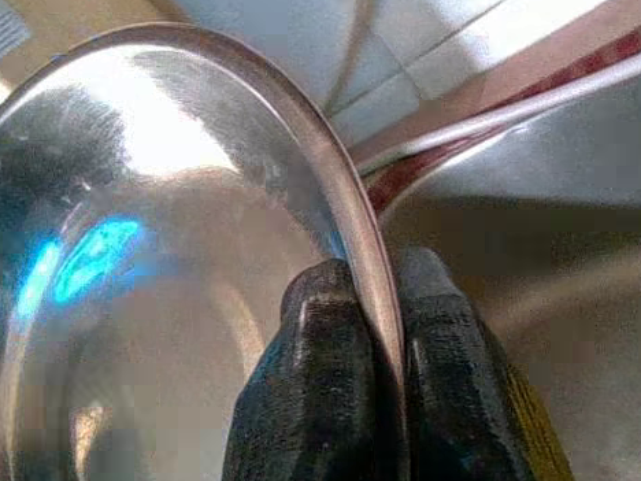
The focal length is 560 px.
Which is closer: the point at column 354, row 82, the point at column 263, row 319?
the point at column 263, row 319
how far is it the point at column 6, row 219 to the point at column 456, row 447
17 centimeters
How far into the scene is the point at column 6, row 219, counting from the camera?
18 centimeters
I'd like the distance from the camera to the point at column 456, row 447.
6 centimeters
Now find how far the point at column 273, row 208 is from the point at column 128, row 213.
6 centimeters
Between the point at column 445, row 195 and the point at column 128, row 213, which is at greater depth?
the point at column 445, row 195
